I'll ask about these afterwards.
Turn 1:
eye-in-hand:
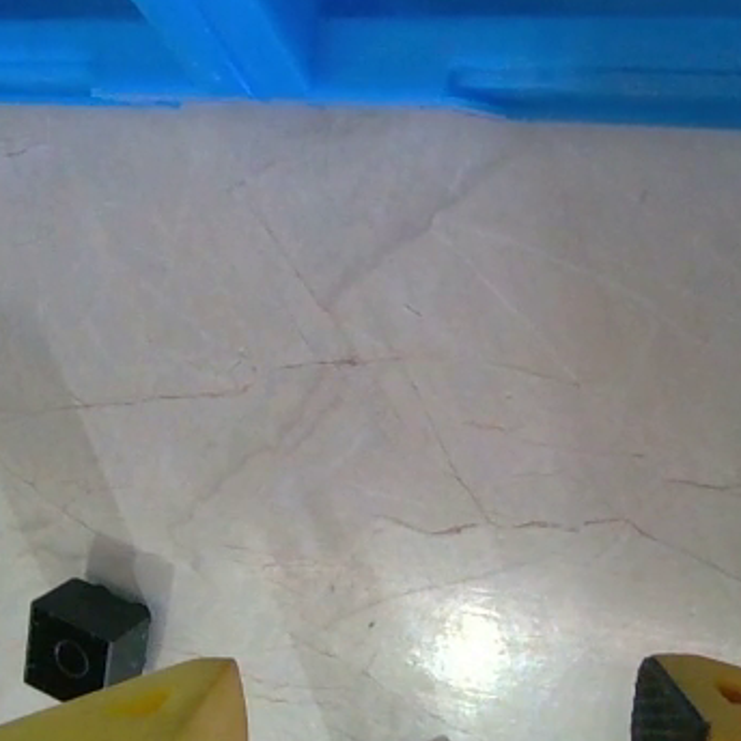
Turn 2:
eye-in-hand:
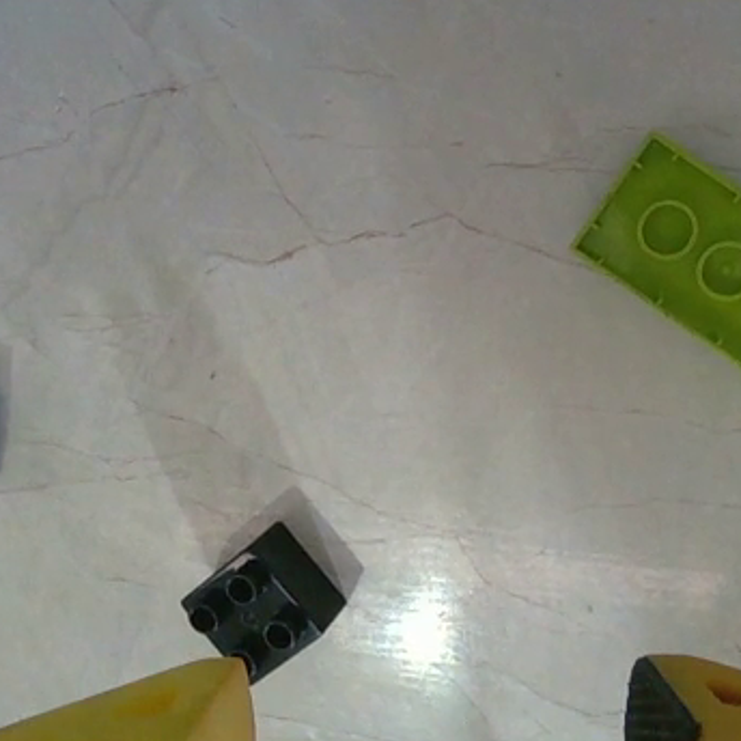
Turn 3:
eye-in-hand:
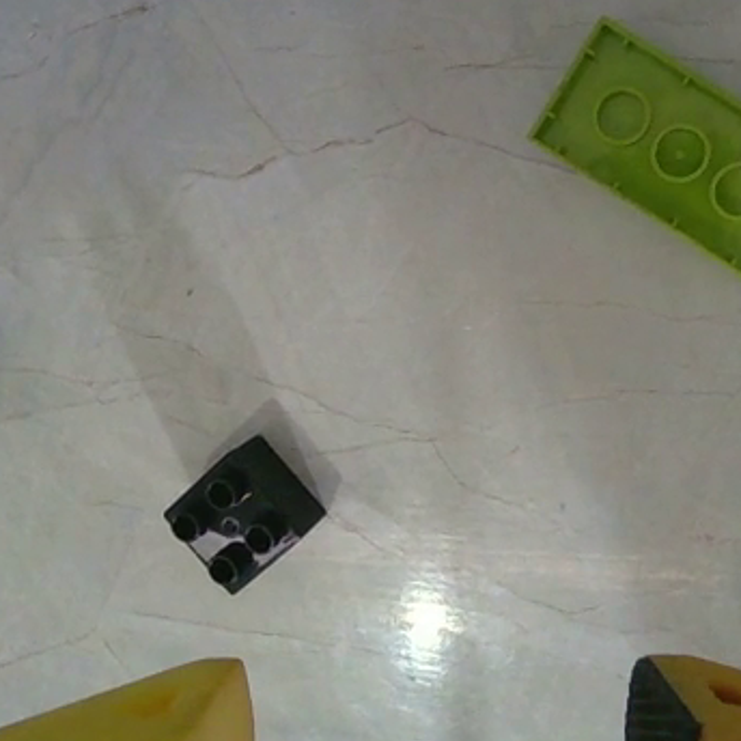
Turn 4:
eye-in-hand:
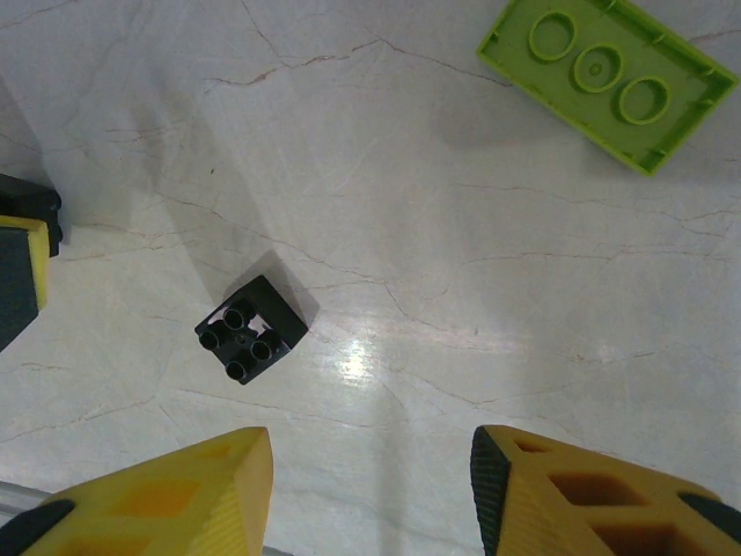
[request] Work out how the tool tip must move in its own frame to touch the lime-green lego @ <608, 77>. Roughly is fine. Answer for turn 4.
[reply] right by 70 millimetres, up by 67 millimetres, forward by 77 millimetres
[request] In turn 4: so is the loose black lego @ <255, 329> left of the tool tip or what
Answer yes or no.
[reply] yes
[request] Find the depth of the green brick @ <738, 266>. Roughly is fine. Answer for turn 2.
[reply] 189 millimetres
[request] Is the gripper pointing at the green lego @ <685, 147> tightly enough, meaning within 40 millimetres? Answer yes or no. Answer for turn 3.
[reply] no
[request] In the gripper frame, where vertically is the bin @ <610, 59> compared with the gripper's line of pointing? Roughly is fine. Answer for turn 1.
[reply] up by 59 millimetres
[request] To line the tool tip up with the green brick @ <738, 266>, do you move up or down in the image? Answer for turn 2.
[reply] up
